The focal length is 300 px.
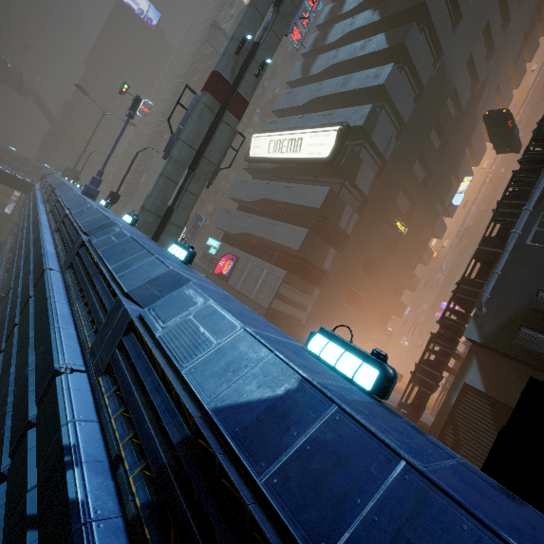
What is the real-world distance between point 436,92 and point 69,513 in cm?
2937

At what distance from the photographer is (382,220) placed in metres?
23.6

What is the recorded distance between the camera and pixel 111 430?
13.0 feet

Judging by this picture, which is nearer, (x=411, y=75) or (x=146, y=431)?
(x=146, y=431)

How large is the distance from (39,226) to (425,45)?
88.5 ft

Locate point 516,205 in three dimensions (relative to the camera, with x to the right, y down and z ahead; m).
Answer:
(10.37, -2.80, 12.61)

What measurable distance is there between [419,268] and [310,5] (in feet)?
105

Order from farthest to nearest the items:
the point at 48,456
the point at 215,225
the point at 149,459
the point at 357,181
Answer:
the point at 215,225
the point at 357,181
the point at 48,456
the point at 149,459

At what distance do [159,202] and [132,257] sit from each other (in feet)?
27.0

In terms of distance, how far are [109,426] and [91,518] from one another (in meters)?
1.18

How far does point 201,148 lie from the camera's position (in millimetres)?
14798

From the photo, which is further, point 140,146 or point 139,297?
point 140,146

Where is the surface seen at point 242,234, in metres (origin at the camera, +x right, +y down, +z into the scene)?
(-2.33, -3.04, 24.61)

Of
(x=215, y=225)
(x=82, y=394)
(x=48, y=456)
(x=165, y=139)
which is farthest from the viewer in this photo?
(x=165, y=139)

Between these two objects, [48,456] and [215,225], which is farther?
[215,225]

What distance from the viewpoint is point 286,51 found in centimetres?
4417

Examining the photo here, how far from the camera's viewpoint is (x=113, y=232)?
9.21m

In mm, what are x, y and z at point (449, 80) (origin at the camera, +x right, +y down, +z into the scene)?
(13804, -14854, 23504)

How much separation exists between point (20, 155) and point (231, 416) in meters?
82.3

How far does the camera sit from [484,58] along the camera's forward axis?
2552cm

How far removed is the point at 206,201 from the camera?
43.8 meters

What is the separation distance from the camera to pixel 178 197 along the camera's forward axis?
583 inches

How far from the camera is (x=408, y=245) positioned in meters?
27.0
